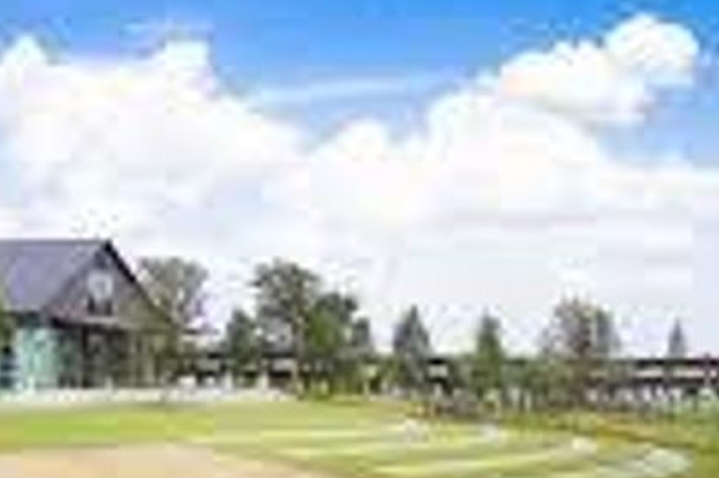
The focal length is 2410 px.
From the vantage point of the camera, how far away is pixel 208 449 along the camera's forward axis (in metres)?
74.7

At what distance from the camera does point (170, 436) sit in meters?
79.5

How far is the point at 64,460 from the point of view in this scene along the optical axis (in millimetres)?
68207

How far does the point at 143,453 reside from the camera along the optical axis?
71.9 metres

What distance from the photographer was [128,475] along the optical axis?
2614 inches

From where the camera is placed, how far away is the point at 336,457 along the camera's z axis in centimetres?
7611

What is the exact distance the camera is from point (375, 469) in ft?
239

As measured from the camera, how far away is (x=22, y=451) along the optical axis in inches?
2745
